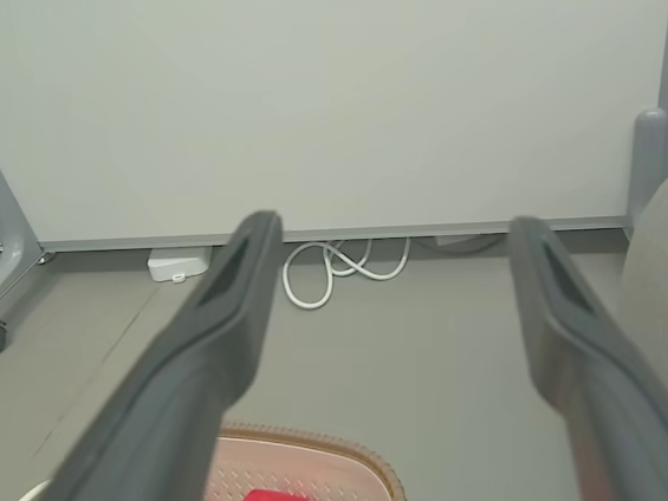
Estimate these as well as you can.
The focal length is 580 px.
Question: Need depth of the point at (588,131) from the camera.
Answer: Roughly 0.71 m.

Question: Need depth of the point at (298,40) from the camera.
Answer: Roughly 0.71 m.

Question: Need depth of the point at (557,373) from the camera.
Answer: Roughly 0.08 m.

